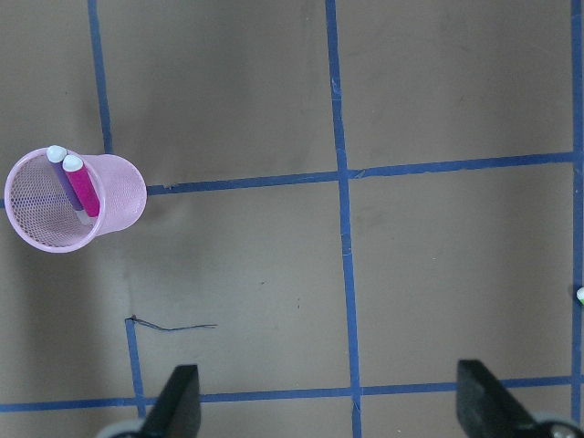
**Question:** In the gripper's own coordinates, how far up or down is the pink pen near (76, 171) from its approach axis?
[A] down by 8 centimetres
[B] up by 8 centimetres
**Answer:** B

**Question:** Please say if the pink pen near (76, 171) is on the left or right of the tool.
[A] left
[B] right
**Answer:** A

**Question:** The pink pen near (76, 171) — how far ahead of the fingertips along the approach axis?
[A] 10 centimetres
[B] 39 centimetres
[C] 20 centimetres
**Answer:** C

